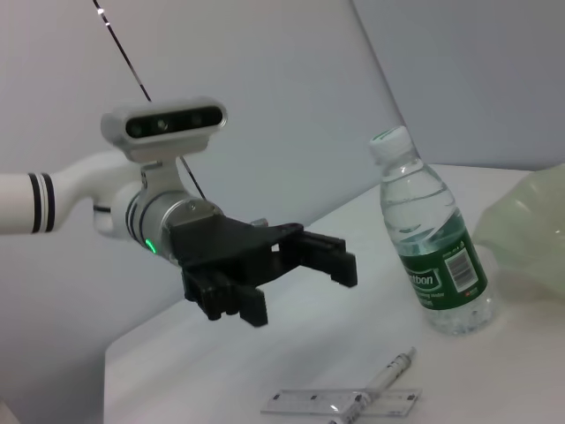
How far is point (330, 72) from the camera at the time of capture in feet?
2.831

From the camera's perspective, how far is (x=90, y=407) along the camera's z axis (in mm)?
834

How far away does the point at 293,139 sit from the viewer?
87.1 centimetres

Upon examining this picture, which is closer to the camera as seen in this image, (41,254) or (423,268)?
(423,268)

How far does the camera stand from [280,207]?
0.890m

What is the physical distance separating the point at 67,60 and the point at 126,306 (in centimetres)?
37.1

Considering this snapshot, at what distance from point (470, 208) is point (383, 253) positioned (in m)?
0.121

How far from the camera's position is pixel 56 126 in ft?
2.505

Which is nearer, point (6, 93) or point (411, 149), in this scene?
point (411, 149)

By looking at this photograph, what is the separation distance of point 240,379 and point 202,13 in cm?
53.7

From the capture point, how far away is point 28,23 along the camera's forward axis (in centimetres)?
73.3

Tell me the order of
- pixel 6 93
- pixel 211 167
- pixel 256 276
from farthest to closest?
pixel 211 167 → pixel 6 93 → pixel 256 276

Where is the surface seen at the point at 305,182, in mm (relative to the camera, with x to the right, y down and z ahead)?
(28, -52, 892)

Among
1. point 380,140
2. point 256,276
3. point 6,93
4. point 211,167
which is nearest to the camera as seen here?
point 256,276

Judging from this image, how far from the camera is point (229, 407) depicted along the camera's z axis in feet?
1.662

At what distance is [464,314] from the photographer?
437 millimetres

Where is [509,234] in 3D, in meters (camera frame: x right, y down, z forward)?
(0.199, 0.019, 0.485)

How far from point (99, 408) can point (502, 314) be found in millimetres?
650

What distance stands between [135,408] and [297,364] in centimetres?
20.2

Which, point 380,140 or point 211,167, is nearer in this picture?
point 380,140

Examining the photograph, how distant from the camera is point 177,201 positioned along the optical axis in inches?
16.33

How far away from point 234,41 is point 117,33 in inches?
6.63

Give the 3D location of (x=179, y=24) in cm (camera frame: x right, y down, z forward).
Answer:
(-16.0, -27.9, 79.5)
